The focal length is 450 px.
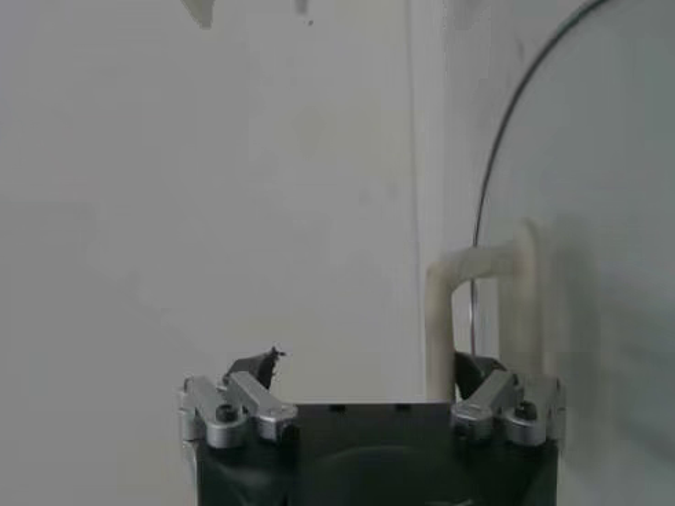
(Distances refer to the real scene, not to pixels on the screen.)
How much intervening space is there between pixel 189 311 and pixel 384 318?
240 millimetres

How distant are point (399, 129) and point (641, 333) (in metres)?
0.450

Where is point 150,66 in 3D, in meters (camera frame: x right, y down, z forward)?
(-0.226, -0.225, 0.544)

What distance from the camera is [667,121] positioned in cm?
15.5

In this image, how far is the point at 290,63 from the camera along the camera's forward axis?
56.3 centimetres

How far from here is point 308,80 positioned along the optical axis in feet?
1.855

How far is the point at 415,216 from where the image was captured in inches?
22.14

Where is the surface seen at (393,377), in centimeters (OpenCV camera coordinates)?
(7.1, 15.7, 56.9)

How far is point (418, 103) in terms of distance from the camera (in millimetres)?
520

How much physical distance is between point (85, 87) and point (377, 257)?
406mm

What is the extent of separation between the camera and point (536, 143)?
24.9 cm

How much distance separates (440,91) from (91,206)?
0.417 m

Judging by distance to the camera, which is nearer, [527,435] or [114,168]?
[527,435]

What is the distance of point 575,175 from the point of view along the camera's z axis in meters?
0.211

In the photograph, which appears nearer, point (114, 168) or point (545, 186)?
point (545, 186)

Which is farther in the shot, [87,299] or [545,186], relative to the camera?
[87,299]

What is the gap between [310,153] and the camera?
565mm

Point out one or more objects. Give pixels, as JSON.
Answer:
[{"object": "handle", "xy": [523, 277]}]
